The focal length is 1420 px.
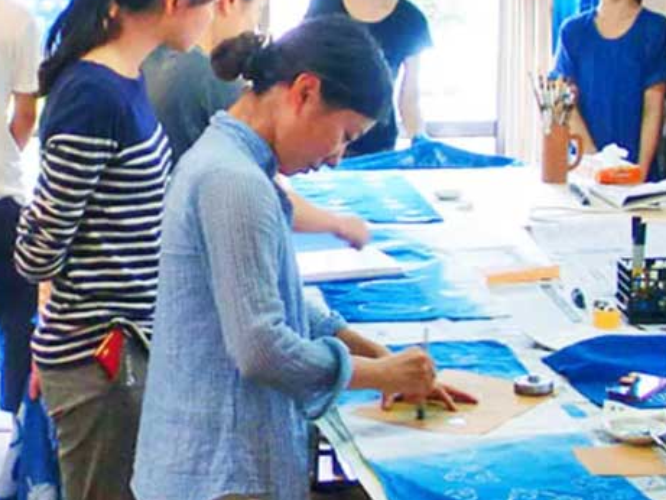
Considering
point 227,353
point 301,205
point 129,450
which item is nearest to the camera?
point 227,353

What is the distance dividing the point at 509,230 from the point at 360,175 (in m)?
0.74

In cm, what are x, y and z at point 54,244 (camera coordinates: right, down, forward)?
(-37, -1, 191)

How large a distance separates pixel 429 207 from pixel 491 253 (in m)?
0.46

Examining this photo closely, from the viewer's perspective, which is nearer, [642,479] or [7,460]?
[642,479]

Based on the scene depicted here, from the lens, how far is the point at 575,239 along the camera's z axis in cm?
307

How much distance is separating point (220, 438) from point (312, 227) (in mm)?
1147

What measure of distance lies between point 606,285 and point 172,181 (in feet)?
4.36

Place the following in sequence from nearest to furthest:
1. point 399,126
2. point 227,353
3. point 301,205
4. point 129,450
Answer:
point 227,353 → point 129,450 → point 301,205 → point 399,126

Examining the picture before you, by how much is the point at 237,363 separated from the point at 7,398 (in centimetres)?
242

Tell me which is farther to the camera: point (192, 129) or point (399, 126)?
point (399, 126)

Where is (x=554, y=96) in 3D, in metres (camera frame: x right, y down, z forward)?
(0.58, -0.40, 3.70)

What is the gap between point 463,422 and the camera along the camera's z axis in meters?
1.90

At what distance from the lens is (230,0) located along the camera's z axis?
2265mm

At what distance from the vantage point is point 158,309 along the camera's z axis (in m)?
1.57

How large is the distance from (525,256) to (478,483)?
4.06 ft

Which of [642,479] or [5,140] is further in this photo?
[5,140]

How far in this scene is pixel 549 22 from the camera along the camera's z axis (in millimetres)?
5009

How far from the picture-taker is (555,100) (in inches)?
145

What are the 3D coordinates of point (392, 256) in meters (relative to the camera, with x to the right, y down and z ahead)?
(0.12, 0.01, 2.88)

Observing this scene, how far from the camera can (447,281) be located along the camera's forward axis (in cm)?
269

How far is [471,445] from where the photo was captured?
71.4 inches

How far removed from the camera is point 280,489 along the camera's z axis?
1.53 m
